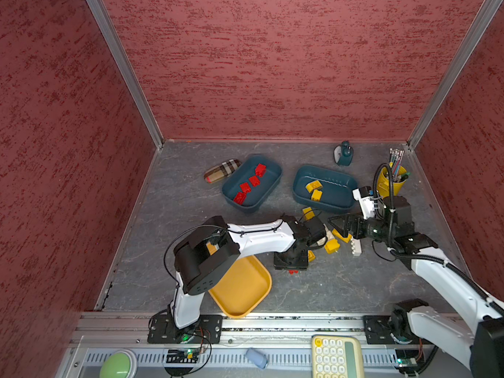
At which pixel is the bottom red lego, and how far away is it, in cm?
(260, 169), 110.7 cm
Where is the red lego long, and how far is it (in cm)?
(240, 196), 101.9 cm
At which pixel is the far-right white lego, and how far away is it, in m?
(355, 244), 0.906 m
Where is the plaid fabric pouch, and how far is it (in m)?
(221, 170), 1.096 m
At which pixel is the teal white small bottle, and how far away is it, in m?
(343, 154), 1.103 m
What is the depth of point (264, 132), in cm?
124.8
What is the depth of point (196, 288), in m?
0.488
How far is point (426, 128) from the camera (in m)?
1.198
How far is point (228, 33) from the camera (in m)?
0.892
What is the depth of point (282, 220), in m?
0.639
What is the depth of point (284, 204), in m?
1.031
